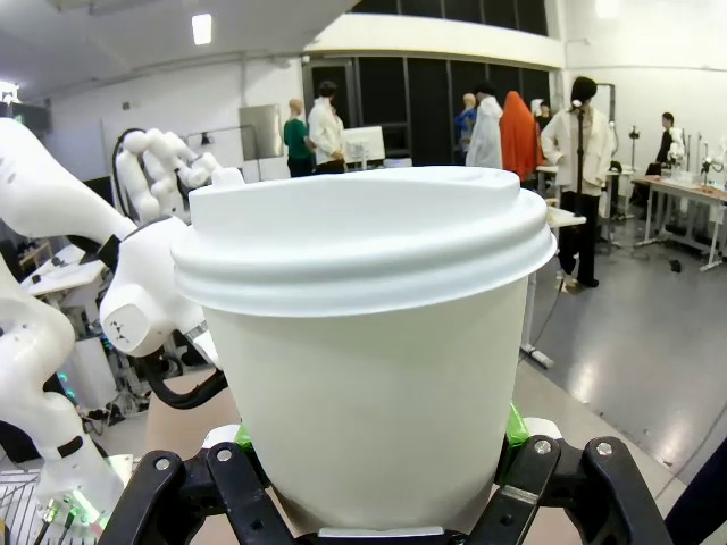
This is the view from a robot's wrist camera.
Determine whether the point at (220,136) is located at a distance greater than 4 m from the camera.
Yes
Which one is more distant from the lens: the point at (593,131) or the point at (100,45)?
point at (100,45)
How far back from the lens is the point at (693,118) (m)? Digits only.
4.31
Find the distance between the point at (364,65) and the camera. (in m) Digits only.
5.84
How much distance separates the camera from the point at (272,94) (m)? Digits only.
5.70
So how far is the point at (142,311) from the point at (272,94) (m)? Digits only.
6.10
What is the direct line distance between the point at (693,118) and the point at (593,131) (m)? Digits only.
3.80
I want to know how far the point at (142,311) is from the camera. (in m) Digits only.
0.42
